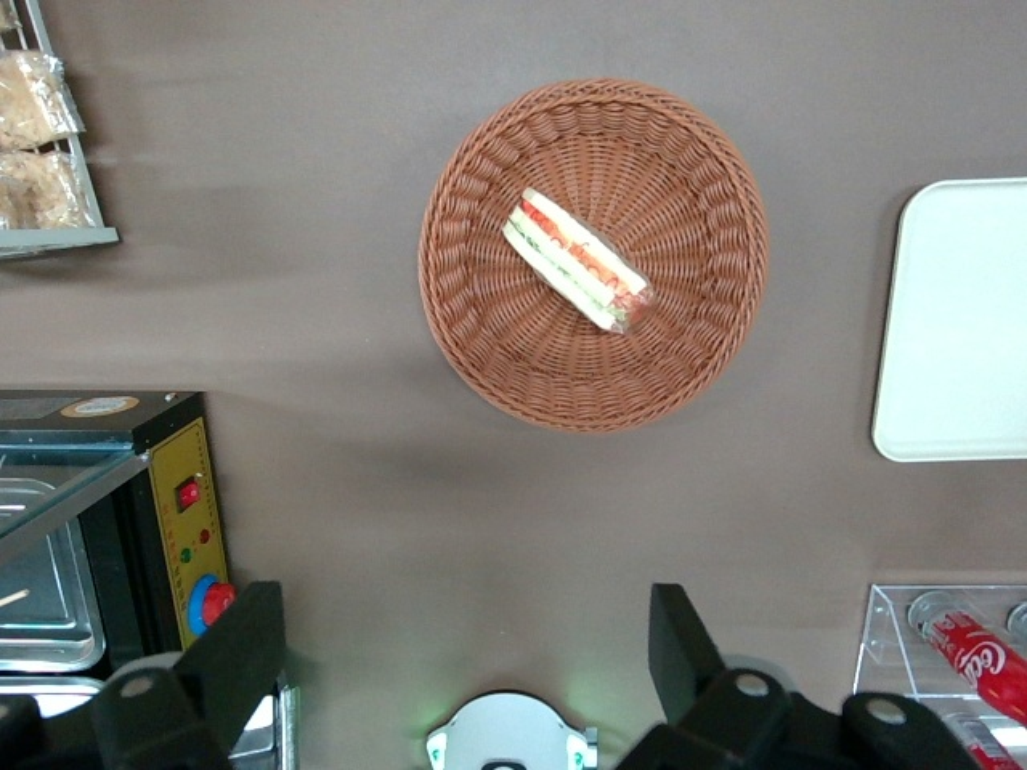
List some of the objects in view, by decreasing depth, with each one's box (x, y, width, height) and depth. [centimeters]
clear plastic bin: [854, 584, 173, 180], 69.3 cm
metal baking tray: [0, 677, 297, 93], 66.1 cm
white tray: [873, 178, 154, 284], 59.9 cm
red cola bottle: [908, 590, 119, 135], 58.2 cm
metal baking tray: [0, 520, 104, 152], 57.5 cm
brown wicker basket: [419, 79, 350, 353], 54.1 cm
packaged bread: [0, 151, 96, 78], 53.2 cm
black toaster oven: [0, 390, 292, 378], 51.8 cm
packaged bread: [502, 188, 153, 146], 49.3 cm

